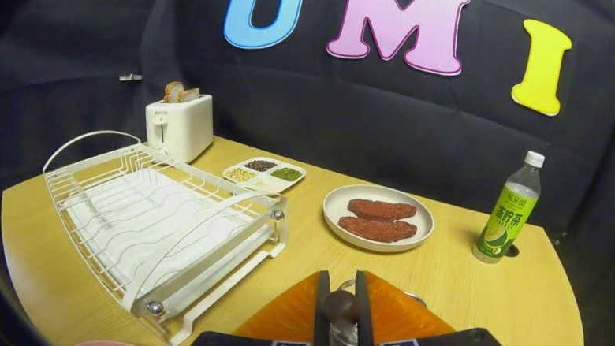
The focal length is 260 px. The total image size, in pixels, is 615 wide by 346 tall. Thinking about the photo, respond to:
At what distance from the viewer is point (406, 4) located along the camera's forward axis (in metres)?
0.47

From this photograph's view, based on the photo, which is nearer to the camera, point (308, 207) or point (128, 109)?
point (308, 207)

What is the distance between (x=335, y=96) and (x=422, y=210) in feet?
1.28

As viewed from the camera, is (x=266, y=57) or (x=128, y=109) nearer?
(x=266, y=57)

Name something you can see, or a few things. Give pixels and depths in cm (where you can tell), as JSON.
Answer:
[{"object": "green-labelled bottle", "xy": [507, 208], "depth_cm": 28.7}, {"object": "spoon", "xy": [340, 307]}, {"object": "wooden table", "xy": [528, 302], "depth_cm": 22.0}, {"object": "white toaster", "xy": [179, 126], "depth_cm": 52.4}]

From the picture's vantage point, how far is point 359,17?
53.2 cm

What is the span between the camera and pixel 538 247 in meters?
0.34

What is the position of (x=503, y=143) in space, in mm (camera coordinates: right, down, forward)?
(483, -84, 504)

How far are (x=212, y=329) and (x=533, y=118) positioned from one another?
0.79m

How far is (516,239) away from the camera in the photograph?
37.0 cm

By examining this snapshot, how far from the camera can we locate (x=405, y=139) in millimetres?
599

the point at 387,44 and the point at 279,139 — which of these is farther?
the point at 279,139

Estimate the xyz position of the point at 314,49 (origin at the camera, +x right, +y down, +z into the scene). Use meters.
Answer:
(0.009, -0.372, 0.607)

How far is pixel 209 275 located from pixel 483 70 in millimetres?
708

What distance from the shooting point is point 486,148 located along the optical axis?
0.53 m

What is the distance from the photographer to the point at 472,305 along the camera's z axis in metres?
0.24

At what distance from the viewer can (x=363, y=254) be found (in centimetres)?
35.6

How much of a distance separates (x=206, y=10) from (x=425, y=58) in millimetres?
767
